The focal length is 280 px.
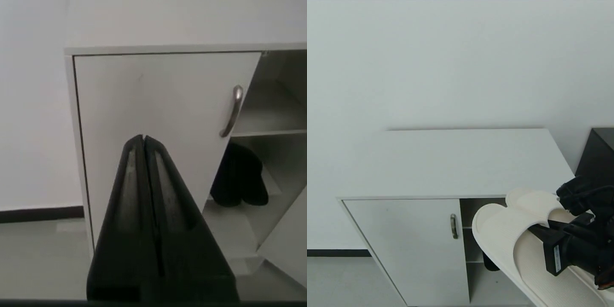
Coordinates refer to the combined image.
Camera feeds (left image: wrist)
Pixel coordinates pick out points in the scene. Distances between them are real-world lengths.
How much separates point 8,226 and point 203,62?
3.215 ft

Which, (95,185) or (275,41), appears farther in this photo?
(95,185)

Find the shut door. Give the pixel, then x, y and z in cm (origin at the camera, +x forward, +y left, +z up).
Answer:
[139,89], at (40.2, 2.1, 9.1)

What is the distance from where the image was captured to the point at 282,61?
2.618 ft

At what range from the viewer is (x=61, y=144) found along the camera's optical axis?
2.736 ft

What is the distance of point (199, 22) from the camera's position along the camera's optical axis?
436 millimetres

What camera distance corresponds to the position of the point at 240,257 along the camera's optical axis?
927 mm

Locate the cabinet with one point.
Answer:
[208,25]

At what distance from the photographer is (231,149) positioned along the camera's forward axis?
2.901 ft

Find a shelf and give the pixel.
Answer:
(279, 119)

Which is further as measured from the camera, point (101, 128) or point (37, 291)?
point (37, 291)

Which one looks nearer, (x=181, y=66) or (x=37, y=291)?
(x=181, y=66)

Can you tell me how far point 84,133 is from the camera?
428 mm

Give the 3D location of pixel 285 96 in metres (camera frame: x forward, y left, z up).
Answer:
(0.768, -0.337, 0.149)

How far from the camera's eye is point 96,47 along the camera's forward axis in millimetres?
343

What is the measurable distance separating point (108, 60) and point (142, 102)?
0.276ft

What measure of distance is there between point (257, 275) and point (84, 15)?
40.86 inches

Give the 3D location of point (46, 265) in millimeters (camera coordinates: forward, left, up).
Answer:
(956, 383, -401)

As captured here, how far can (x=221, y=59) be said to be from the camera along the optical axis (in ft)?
1.316

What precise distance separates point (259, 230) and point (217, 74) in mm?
684
